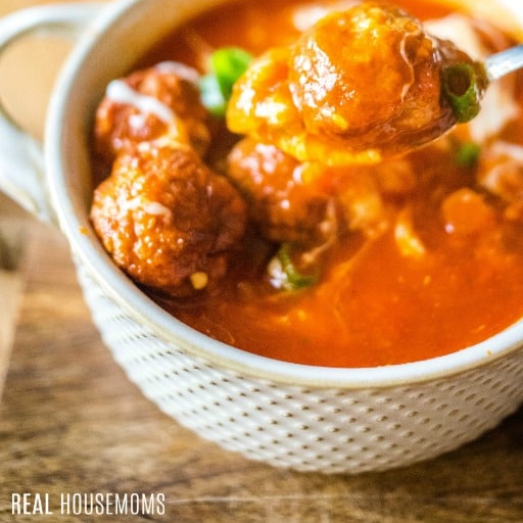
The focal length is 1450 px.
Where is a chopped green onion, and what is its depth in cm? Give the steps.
Position in the image: (223, 78)
Edge pixels: (208, 109), (236, 47)
Size in the image = sqrt((236 - 208)^2 + (109 - 47)^2) = 68 px
Actual size: about 1.5 cm
Depth = focal length * actual size / size in the image = 1450 * 1.5 / 68 = 32.0 cm
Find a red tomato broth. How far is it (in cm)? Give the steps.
Position in the image: (379, 271)
Edge pixels: (174, 32), (502, 329)
Size in the image = sqrt((502 - 174)^2 + (329 - 32)^2) = 442 px
Actual size: about 9.2 cm
Depth = focal length * actual size / size in the image = 1450 * 9.2 / 442 = 30.2 cm
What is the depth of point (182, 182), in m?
0.288
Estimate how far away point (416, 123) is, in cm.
28.4
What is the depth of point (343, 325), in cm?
29.1
